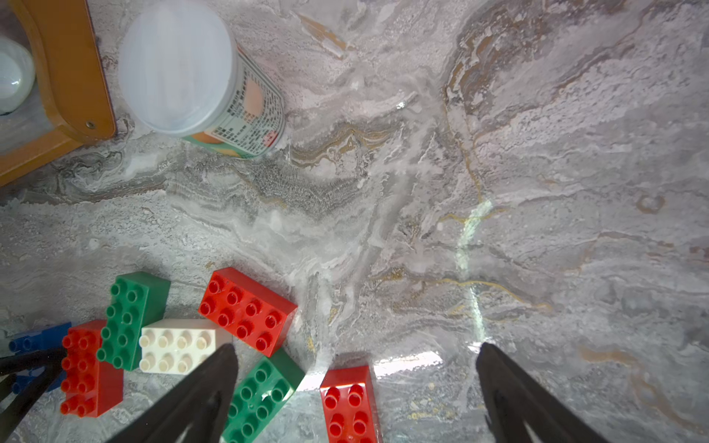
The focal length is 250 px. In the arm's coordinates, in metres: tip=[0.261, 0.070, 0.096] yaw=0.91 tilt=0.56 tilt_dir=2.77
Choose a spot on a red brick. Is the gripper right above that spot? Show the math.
Red brick: pixel (347, 403)
Spot straight below the gripper: (376, 301)
Offset right in the image ≈ -0.017 m
Offset up in the image ≈ -0.059 m
Image right, in the arm's axes = (cos(yaw), sin(yaw)) = (cos(0.91), sin(0.91)) = (0.614, 0.790)
Image up, in the arm's axes = (-sin(yaw), cos(yaw)) = (-0.790, 0.614)
Move = offset right · image right + offset up · image up = -0.017 · (0.614, 0.790) + (-0.059) · (-0.790, 0.614) = (0.036, -0.050) m
Target = tip + move = (0.261, 0.070) + (0.036, -0.050) = (0.297, 0.020) m
Distance to move = √(0.036² + (-0.050)²) = 0.062 m
Lined up (within 0.02 m)? 0.062 ≥ 0.02, so no
